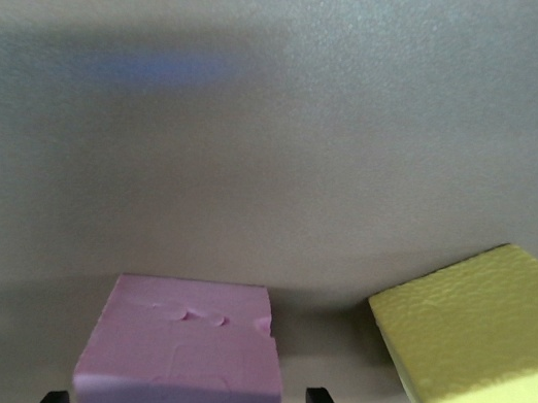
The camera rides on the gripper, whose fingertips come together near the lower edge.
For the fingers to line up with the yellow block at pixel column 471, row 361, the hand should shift 9.2 centimetres to the right.
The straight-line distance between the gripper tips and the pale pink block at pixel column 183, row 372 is 4.7 centimetres.
